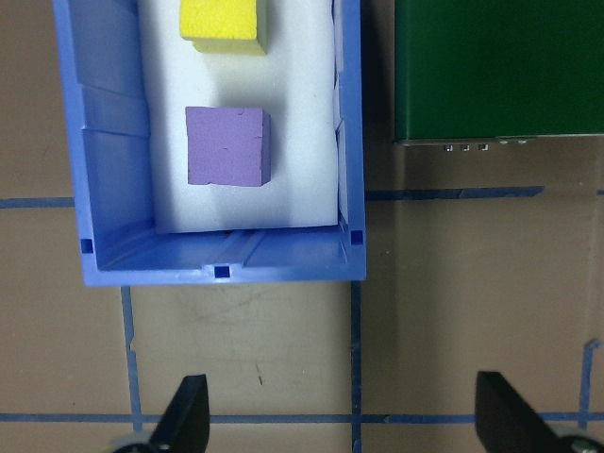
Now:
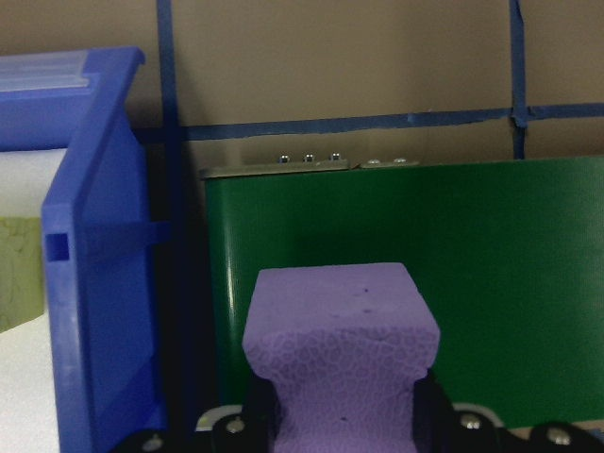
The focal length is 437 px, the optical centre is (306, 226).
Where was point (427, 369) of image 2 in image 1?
on the gripper
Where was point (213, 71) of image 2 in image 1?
out of view
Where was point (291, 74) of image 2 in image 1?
out of view
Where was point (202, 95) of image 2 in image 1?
out of view
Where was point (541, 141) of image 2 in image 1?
out of view
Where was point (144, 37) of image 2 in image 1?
out of view
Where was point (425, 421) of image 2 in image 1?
on the gripper
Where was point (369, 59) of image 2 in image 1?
out of view
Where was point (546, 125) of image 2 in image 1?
out of view
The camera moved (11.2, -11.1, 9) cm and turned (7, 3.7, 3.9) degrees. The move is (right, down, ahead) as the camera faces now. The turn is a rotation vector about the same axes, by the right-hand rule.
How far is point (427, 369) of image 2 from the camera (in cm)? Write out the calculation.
Same point in image 1: it moves with the camera, so can't triangulate
Depth: about 13.7 cm
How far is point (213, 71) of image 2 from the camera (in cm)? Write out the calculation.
Same point in image 1: out of view, so can't triangulate
Depth: about 29.3 cm
